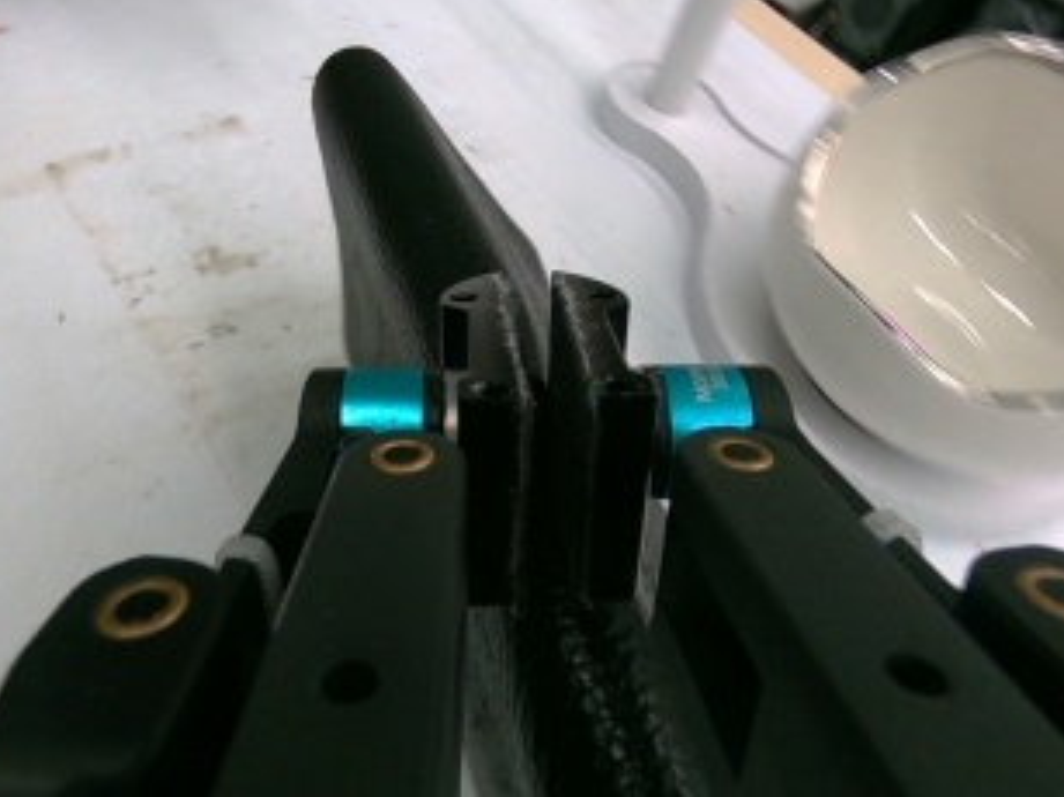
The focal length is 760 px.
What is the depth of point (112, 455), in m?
0.22
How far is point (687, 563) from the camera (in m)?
0.08
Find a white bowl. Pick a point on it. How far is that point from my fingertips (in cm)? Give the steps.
Where the fingertips would meet: pixel (526, 424), depth ≈ 11.2 cm
White bowl: pixel (986, 275), depth ≈ 26.4 cm
Ahead = object depth - fingertip depth = 26.4 - 11.2 = 15.2 cm
Right of the fingertips ≈ 17.4 cm
Down from the fingertips ≈ -4.3 cm
Distance = √(ahead² + right² + down²) = √(15.2² + 17.4² + (-4.3)²) = 23.5 cm
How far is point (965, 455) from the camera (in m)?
0.21
